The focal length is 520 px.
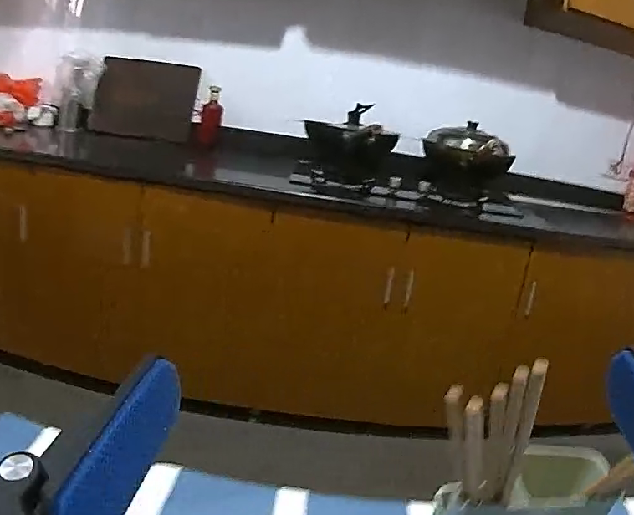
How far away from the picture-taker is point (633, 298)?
1.491 m

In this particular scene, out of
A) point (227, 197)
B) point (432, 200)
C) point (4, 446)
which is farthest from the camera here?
point (432, 200)

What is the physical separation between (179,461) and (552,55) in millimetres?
1994

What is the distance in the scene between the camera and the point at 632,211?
1915mm

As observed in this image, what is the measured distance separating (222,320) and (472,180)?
919mm

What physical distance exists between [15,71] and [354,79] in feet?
4.807

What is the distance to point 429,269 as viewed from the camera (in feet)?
4.805

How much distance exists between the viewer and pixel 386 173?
1912 mm

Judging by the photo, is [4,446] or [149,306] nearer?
[4,446]

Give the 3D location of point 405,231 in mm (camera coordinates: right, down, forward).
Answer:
(246, -73, 1433)

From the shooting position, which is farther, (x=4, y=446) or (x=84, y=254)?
(x=84, y=254)

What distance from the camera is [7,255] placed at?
1462 millimetres

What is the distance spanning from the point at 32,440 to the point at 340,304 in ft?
3.576

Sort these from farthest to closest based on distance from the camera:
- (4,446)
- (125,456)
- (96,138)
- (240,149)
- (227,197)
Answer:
1. (240,149)
2. (96,138)
3. (227,197)
4. (4,446)
5. (125,456)

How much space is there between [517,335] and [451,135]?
0.684 meters

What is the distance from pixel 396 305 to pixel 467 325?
9.20 inches

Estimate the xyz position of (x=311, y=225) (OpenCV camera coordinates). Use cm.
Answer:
(-1.5, -8.9, 142.8)

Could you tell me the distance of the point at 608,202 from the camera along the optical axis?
77.00 inches

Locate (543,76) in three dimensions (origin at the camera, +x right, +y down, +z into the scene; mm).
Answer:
(899, -723, 1839)

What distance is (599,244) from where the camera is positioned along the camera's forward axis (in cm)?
144.0

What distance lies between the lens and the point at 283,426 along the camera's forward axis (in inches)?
65.08

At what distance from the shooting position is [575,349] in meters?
1.543

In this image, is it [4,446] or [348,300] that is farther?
[348,300]
